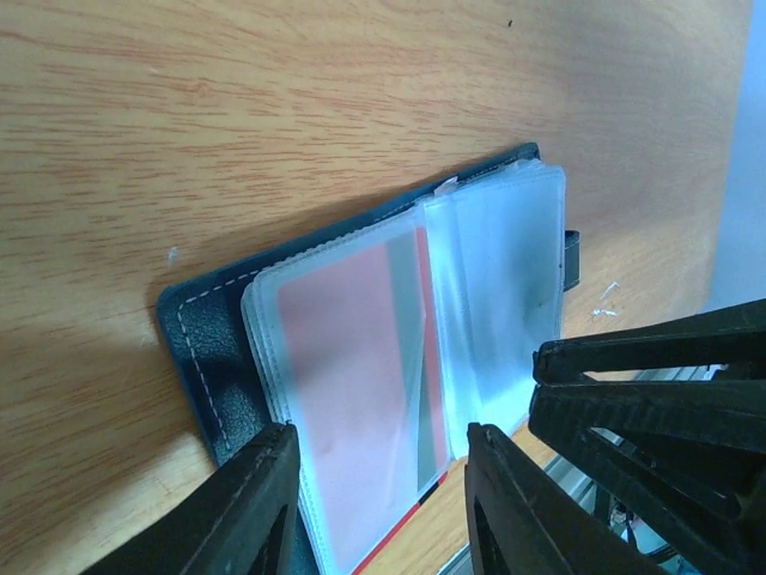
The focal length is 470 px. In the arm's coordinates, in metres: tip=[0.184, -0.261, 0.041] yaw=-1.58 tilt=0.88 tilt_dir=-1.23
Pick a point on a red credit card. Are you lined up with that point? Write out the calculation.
Red credit card: pixel (350, 374)
Where the gripper would land if lowered vertically: (306, 413)
Error right in the picture ≈ 0.015 m
Error up in the picture ≈ 0.006 m
Picture right, in the arm's axes = (cos(yaw), sin(yaw)) = (cos(-1.58), sin(-1.58)) = (-0.009, -1.000)
Picture up, in the arm's axes = (-sin(yaw), cos(yaw)) = (1.000, -0.009)
Move = error right · picture right + error up · picture up = 0.015 · (-0.009, -1.000) + 0.006 · (1.000, -0.009) = (0.006, -0.015) m
New position = tip + move = (0.184, -0.261) + (0.006, -0.015) = (0.190, -0.276) m
Length of the move = √(0.006² + (-0.015)²) = 0.016 m
Lined up (within 0.02 m)? 0.016 < 0.02, so yes
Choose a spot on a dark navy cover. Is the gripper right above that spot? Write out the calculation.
Dark navy cover: pixel (210, 350)
Where the gripper would land if lowered vertically: (306, 413)
Error right in the picture ≈ -0.019 m
Error up in the picture ≈ 0.019 m
Picture right, in the arm's axes = (cos(yaw), sin(yaw)) = (cos(-1.58), sin(-1.58)) = (-0.009, -1.000)
Picture up, in the arm's axes = (-sin(yaw), cos(yaw)) = (1.000, -0.009)
Move = error right · picture right + error up · picture up = -0.019 · (-0.009, -1.000) + 0.019 · (1.000, -0.009) = (0.019, 0.019) m
New position = tip + move = (0.184, -0.261) + (0.019, 0.019) = (0.203, -0.242) m
Length of the move = √(0.019² + 0.019²) = 0.027 m
Lined up (within 0.02 m)? 0.027 ≥ 0.02, so no
